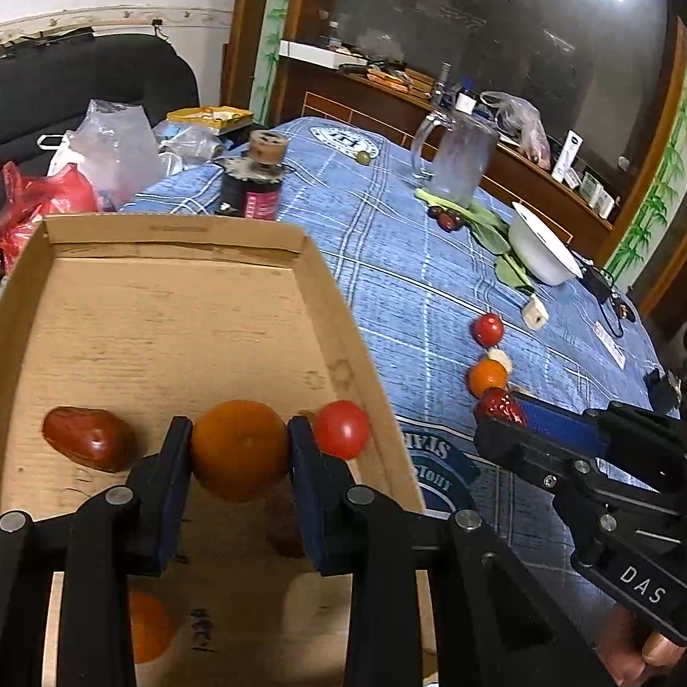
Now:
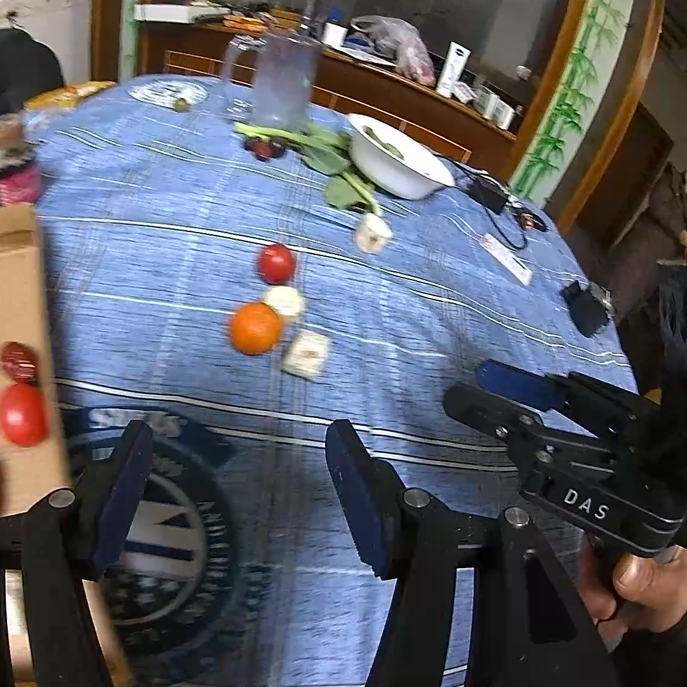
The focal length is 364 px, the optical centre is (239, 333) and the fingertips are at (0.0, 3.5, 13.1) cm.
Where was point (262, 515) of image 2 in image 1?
[495, 522]
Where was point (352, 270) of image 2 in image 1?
[528, 342]
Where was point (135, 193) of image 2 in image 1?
[364, 240]
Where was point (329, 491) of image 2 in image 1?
[528, 507]
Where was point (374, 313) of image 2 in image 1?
[541, 379]
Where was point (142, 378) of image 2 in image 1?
[416, 409]
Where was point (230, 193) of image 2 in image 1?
[436, 258]
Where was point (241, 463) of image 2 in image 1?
[482, 482]
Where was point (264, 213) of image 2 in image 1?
[465, 282]
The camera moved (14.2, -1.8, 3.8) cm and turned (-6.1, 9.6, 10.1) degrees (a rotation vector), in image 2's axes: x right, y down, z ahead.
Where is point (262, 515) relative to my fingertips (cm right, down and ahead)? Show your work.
In image 1: (495, 522)
Lens distortion: too large to triangulate
Depth by eye ≈ 16.9 cm
Right of the camera ≈ 1.2 cm
Down from the camera ≈ 9.3 cm
Offset = (right, down, depth) − fingertips = (1.2, 9.3, 16.9) − (0.0, 3.5, 13.1) = (1.2, 5.8, 3.8) cm
Between the fingers? no
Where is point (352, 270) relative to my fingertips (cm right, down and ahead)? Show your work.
In image 1: (528, 342)
Lens distortion: too large to triangulate
Depth by eye ≈ 27.9 cm
Right of the camera ≈ 9.0 cm
Down from the camera ≈ -5.1 cm
Offset = (right, down, depth) − fingertips = (9.0, -5.1, 27.9) − (0.0, 3.5, 13.1) = (9.0, -8.6, 14.8) cm
Between the fingers? no
